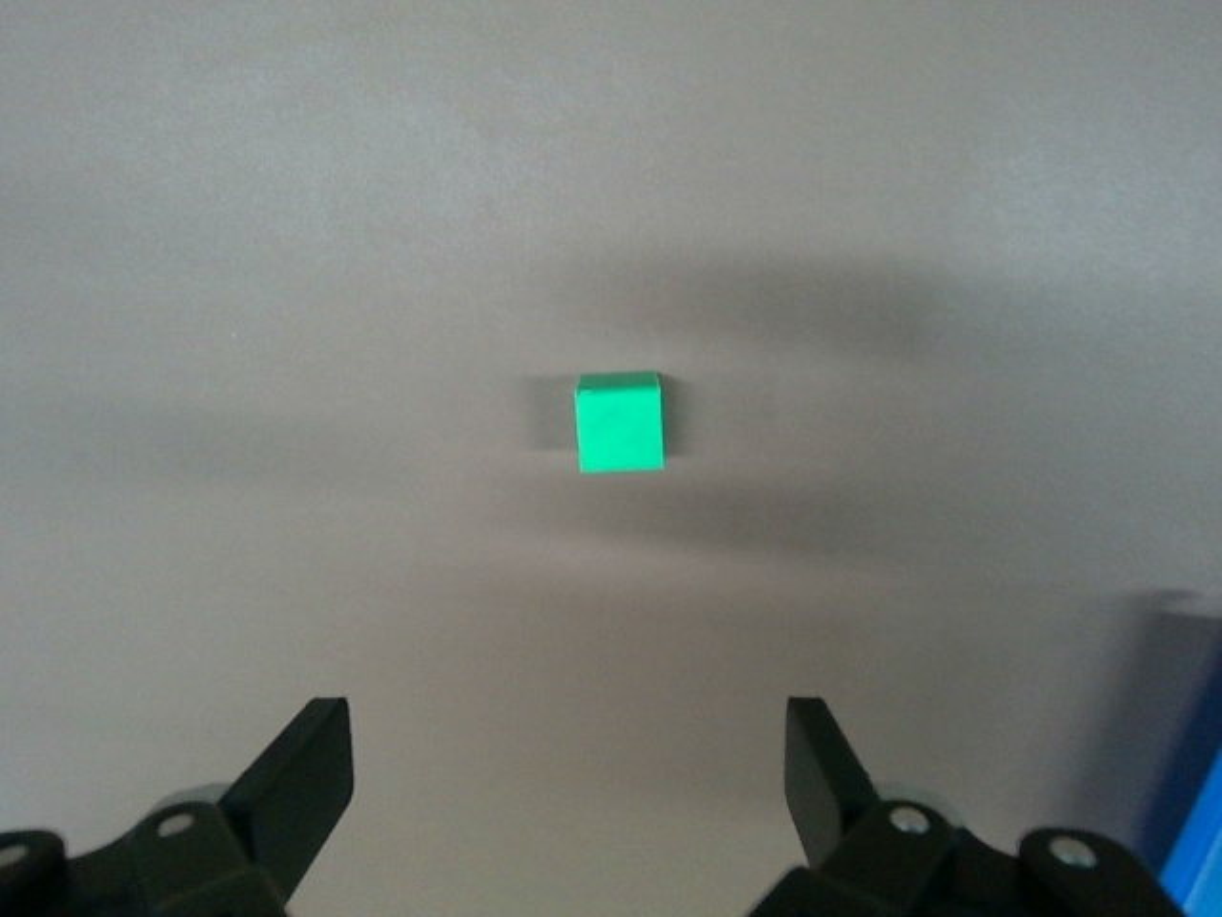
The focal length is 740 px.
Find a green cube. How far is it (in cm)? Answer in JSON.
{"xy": [617, 405], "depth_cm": 29.2}
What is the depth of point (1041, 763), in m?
0.38
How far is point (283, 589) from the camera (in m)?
0.36
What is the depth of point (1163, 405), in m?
0.32
